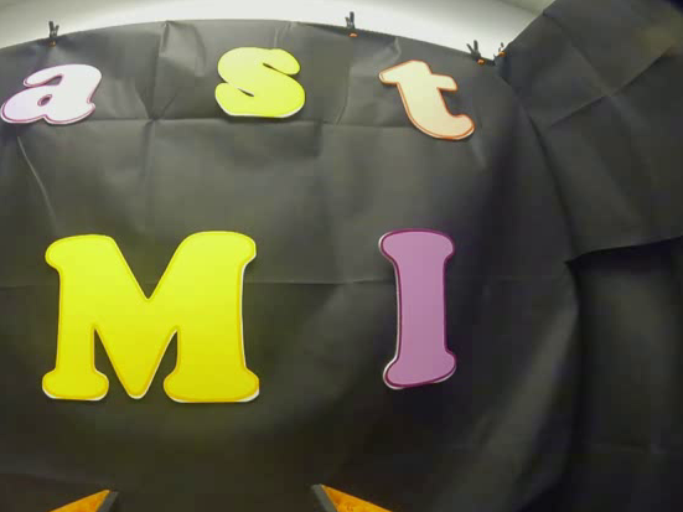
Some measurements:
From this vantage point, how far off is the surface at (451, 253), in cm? It's about 76.0 centimetres away.
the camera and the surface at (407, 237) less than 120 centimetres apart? yes
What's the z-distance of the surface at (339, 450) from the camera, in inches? 23.4 inches from the camera.
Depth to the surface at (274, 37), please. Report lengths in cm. About 85.4 centimetres.
